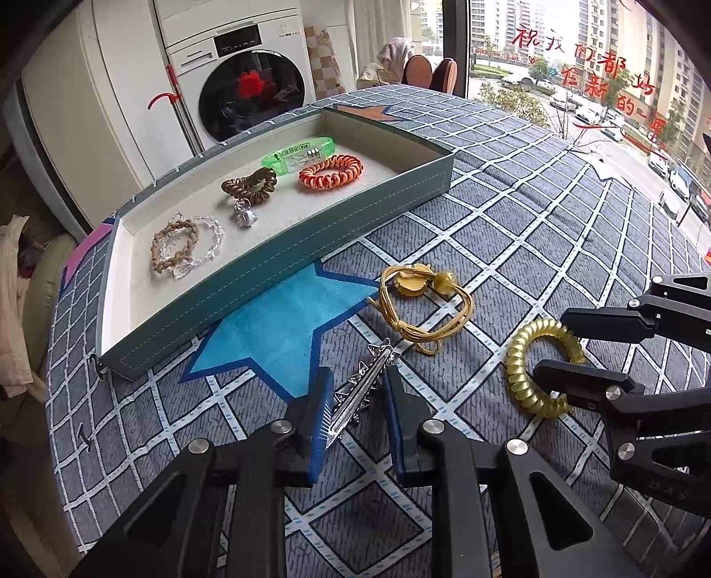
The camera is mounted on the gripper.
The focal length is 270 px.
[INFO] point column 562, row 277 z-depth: 15.1 centimeters
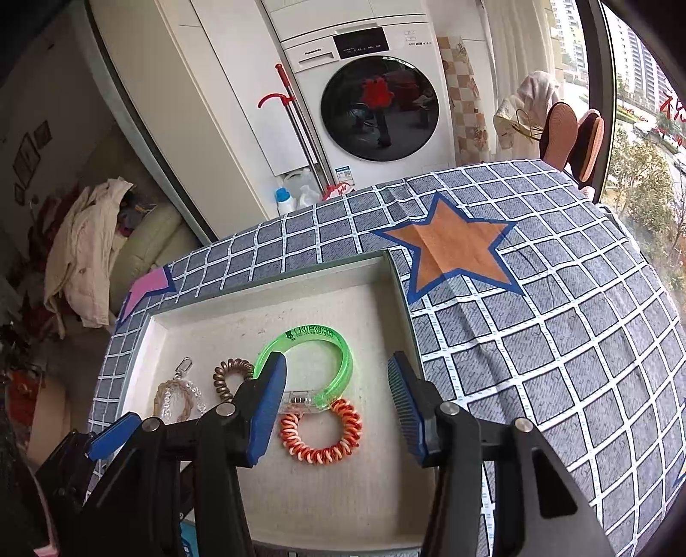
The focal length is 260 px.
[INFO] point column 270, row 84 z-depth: 80.9 centimeters
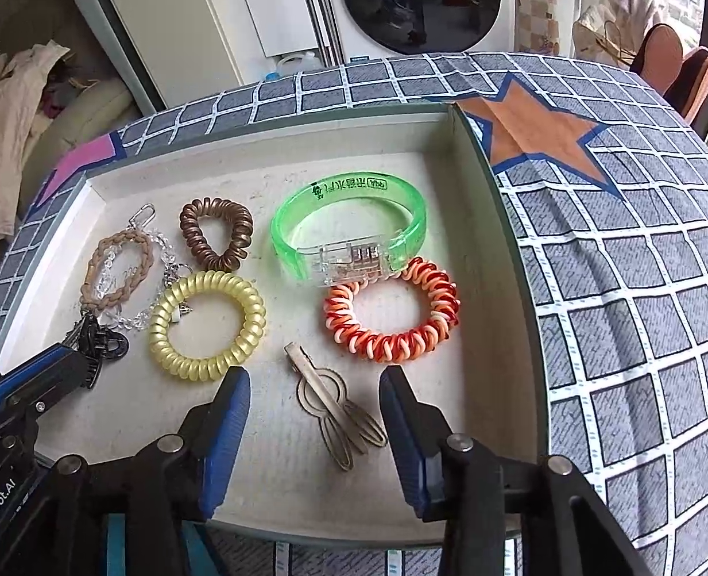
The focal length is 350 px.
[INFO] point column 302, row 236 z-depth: 18.5 centimeters
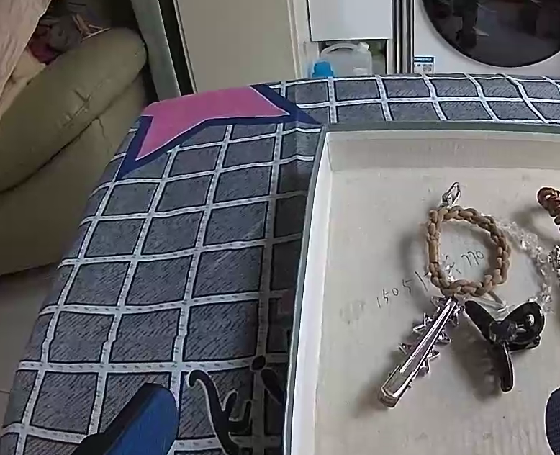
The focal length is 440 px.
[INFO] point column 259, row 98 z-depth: 38.6 centimeters
